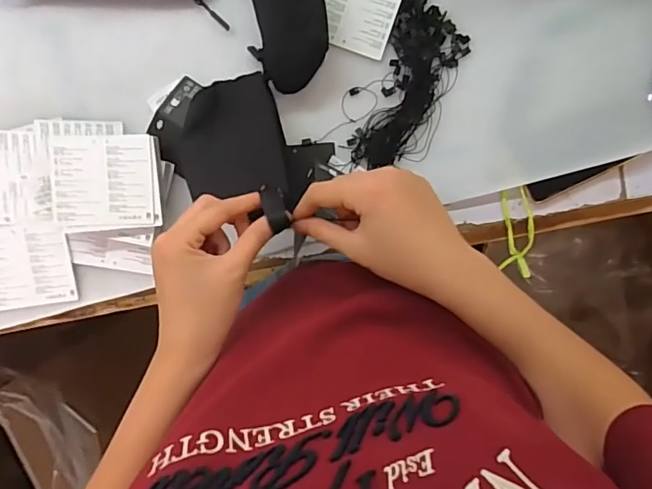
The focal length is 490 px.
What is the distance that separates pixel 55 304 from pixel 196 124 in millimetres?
260

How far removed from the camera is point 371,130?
51.9 cm

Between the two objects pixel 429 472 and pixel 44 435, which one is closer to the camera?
pixel 429 472

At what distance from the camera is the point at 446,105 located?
0.506 metres

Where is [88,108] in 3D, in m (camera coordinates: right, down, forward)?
(-0.249, -0.145, 0.540)

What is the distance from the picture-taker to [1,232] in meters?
0.560

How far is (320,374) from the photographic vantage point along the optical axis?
0.984 feet

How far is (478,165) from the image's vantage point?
51.4cm

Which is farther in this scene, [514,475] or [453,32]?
[453,32]

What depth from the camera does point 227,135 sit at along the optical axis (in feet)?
1.647

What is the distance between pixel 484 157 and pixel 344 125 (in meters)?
0.155

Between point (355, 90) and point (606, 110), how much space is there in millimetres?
267

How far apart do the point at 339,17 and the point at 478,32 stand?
14.9 cm

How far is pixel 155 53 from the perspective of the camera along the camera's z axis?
52.8 cm

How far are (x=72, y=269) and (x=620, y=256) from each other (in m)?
1.067

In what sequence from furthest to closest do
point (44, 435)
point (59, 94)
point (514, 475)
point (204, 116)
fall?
point (44, 435), point (59, 94), point (204, 116), point (514, 475)

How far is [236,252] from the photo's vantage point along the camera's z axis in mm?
351

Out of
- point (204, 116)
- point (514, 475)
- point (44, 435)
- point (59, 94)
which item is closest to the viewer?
point (514, 475)

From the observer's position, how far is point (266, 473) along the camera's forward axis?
23.2cm

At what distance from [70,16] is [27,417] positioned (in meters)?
0.579

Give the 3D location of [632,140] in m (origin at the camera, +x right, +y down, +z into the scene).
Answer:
(0.324, -0.110, 0.483)

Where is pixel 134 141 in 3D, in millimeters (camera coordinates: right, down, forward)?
(-189, -104, 507)

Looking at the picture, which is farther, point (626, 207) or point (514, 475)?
point (626, 207)
